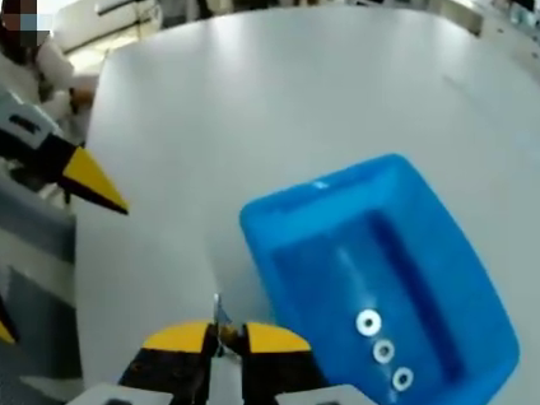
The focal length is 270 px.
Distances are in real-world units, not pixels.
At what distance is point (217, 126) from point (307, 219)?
0.161m

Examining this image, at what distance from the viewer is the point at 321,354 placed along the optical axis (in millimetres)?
152

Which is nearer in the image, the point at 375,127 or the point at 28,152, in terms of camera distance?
the point at 28,152

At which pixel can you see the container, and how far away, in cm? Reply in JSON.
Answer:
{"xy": [450, 283], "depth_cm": 15.0}

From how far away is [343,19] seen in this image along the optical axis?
54.0 cm

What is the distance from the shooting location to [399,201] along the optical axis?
188mm

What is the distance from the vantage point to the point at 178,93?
1.087ft

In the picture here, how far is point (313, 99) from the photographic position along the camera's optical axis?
0.314 meters

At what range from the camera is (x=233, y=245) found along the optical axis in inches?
7.93

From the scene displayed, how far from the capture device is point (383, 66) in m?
0.380

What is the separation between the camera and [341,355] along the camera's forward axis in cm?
15.1

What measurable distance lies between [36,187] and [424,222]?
1.106m

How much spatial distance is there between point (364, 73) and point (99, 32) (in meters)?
4.090

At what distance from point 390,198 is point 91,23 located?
4264 millimetres

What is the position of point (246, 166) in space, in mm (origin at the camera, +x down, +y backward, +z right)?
(-33, -249, -22)

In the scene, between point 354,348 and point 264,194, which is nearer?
point 354,348

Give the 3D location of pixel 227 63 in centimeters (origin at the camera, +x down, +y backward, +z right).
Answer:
(-21.9, -38.2, -6.1)

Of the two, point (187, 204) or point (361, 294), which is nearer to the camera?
point (361, 294)
